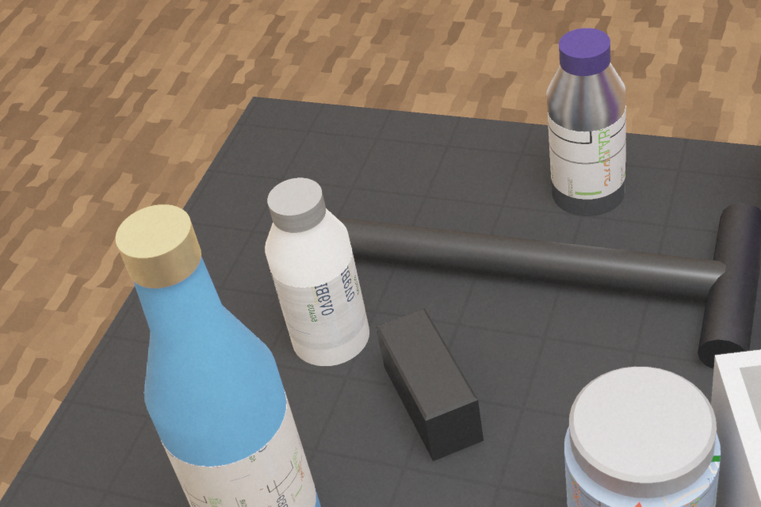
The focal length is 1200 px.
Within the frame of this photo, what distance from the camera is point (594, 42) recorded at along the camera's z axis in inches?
27.74

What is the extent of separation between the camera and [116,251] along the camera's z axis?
6.716 ft

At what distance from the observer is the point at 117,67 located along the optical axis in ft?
8.012

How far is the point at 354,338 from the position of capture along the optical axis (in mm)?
707

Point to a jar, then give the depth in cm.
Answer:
(641,442), 49.8 cm

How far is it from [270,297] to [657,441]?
1.065ft

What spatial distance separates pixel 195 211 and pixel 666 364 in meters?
0.339

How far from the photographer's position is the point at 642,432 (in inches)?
19.75

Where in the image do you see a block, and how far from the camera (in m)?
(430,384), 0.642 m

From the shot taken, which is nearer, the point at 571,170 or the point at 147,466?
the point at 147,466

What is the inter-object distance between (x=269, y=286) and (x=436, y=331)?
14.4cm

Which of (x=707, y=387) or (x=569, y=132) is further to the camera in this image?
(x=569, y=132)

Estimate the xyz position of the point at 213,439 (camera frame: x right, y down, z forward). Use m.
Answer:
(-0.072, 0.080, 0.515)

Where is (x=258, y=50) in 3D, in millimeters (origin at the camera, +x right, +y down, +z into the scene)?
(-245, -409, 2415)

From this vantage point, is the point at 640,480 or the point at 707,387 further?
the point at 707,387

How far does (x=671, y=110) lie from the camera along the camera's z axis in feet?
6.898

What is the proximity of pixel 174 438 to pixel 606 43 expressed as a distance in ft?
1.151

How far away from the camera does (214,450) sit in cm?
52.1

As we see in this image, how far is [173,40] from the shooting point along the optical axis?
248.6 centimetres
